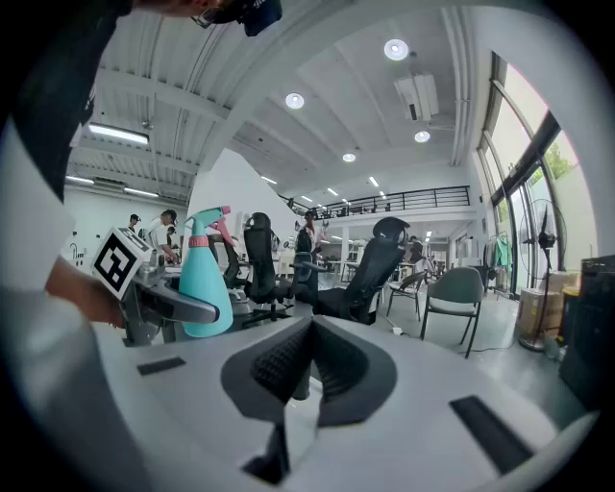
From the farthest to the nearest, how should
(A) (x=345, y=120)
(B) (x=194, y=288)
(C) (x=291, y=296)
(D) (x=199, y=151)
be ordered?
(A) (x=345, y=120)
(D) (x=199, y=151)
(C) (x=291, y=296)
(B) (x=194, y=288)

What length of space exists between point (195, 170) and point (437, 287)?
14.329 feet

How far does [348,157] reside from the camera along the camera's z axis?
4.58 meters

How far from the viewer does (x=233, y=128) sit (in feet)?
4.89

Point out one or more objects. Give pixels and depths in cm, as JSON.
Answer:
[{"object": "bottle", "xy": [207, 283], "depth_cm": 18.3}]

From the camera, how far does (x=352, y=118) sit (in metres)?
3.18

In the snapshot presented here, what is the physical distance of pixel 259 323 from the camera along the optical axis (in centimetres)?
147.8

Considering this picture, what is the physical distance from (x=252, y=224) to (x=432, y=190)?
228.10 inches

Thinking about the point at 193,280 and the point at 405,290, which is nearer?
the point at 193,280

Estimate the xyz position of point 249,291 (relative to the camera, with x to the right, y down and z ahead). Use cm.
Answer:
(-66.4, 49.8, 143.2)

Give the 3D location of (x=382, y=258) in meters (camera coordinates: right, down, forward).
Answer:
(0.469, 0.088, 0.903)

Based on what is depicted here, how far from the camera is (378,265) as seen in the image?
0.92 meters

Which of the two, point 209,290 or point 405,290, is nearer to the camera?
point 209,290

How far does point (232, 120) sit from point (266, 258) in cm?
180.2

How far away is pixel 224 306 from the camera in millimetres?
196

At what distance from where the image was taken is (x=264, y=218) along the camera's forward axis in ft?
4.23

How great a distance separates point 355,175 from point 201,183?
5.18 metres

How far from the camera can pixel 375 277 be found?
985mm
